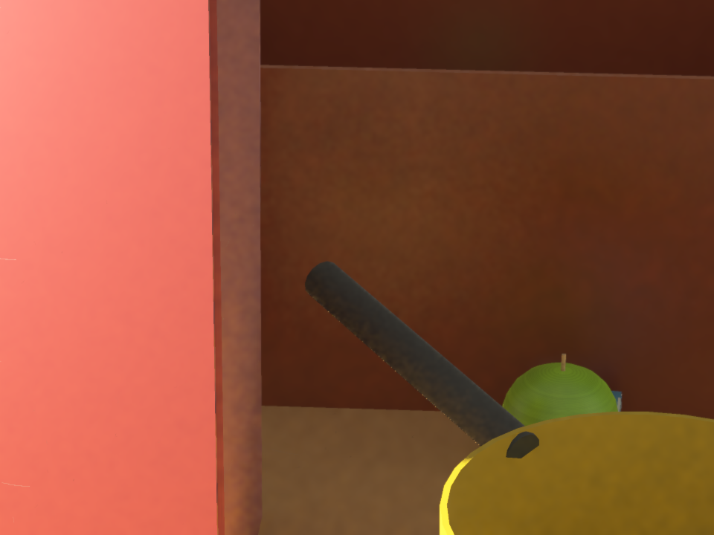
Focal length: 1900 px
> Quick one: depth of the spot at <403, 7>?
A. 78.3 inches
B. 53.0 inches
B
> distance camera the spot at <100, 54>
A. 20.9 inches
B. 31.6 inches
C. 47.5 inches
B
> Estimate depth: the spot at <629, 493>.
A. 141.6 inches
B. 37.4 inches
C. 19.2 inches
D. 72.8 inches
B
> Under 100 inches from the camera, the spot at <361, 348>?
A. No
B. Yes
B
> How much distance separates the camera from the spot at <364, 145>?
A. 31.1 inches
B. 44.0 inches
B
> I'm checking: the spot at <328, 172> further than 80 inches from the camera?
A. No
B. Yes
A
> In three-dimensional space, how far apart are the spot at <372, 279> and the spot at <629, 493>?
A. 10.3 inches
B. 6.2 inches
A
